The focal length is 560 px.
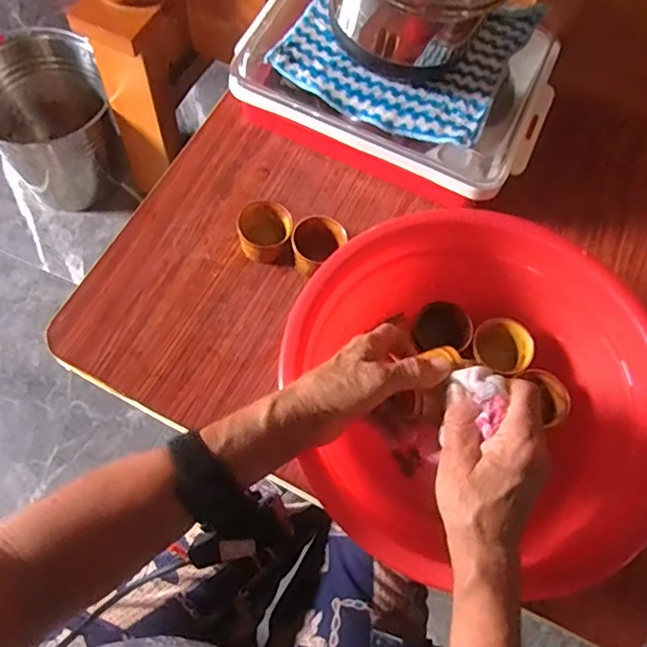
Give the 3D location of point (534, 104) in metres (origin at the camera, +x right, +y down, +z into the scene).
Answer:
(0.225, -0.234, 0.623)

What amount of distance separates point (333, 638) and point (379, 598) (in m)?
0.049

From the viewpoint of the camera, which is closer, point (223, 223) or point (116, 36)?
point (223, 223)

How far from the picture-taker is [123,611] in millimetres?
427

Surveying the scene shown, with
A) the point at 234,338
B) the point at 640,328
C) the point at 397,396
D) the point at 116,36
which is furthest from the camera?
the point at 116,36

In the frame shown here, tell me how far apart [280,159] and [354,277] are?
0.212 metres

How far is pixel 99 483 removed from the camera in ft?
1.062

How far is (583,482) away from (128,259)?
1.513ft

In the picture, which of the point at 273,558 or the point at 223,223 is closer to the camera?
the point at 273,558

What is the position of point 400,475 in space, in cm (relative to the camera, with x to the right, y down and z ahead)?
(6.6, 13.2, 48.2)

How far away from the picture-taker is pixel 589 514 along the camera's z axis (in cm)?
44.6

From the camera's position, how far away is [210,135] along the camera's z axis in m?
0.620

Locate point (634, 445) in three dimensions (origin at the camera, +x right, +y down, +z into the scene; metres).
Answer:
(0.243, 0.096, 0.448)

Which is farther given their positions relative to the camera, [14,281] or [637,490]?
[14,281]

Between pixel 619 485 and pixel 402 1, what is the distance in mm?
447

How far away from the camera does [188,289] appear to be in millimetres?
541

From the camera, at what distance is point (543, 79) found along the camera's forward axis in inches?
24.45

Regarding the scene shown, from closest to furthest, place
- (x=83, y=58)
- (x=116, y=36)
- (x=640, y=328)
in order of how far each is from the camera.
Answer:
(x=640, y=328), (x=116, y=36), (x=83, y=58)

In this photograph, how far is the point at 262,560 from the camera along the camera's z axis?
468 mm

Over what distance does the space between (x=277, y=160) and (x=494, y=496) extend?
16.89 inches

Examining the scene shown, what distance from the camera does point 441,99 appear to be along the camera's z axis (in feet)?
1.812

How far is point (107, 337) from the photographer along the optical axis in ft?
1.666

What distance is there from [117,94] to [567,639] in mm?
1140
